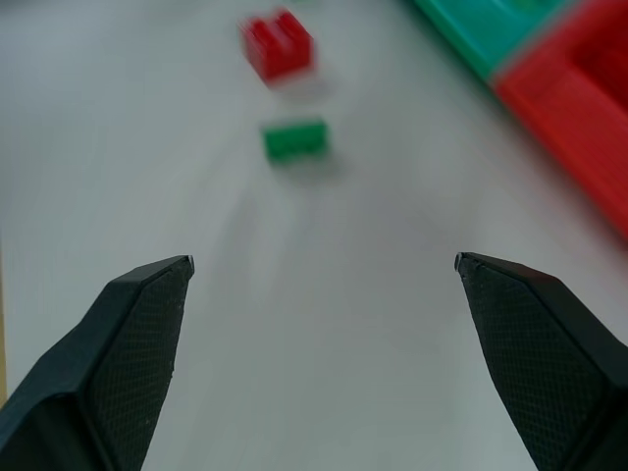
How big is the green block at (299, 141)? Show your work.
True size: about 3.2 cm
Opposite edges: (265, 146), (327, 138)
Size in pixels = sqrt((327 - 265)^2 + (146 - 138)^2) = 63 px
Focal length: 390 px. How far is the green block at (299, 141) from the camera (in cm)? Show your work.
Depth = focal length * true size / size in pixels = 390 * 3.2 / 63 = 19.8 cm
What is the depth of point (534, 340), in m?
0.071
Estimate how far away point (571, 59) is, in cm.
17.3
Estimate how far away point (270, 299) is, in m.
0.170
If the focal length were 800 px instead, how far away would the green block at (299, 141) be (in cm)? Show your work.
Depth = focal length * true size / size in pixels = 800 * 3.2 / 63 = 40.6 cm
